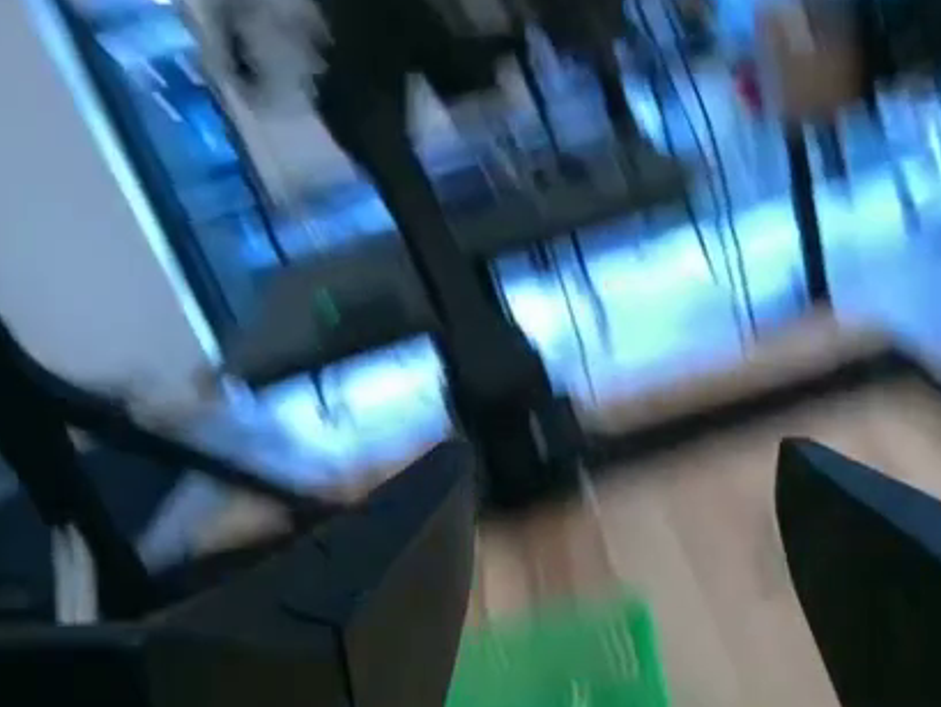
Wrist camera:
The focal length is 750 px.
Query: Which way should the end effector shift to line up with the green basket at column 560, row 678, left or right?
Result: Left, that's it.
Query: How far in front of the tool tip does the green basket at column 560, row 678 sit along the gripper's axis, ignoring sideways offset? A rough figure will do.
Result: 27 cm more.
